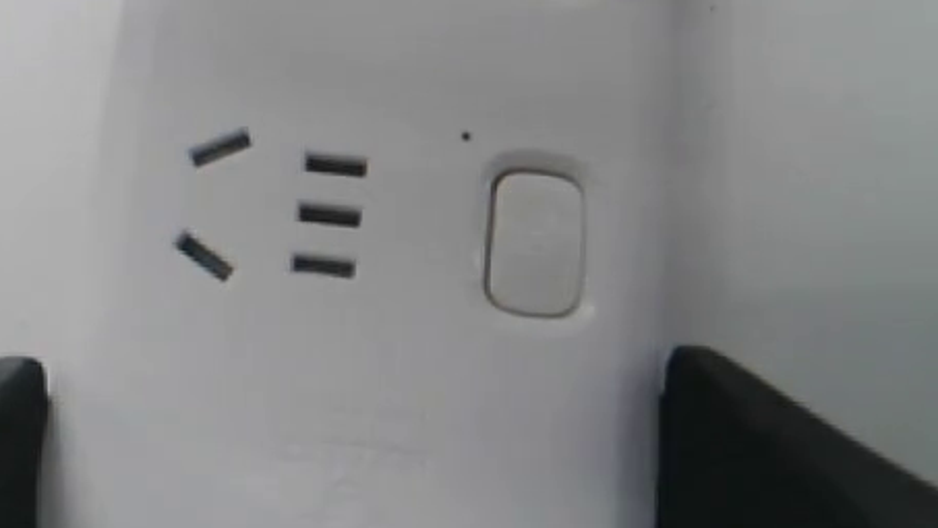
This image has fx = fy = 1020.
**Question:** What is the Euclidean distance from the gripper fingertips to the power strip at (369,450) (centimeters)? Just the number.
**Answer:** 0.6

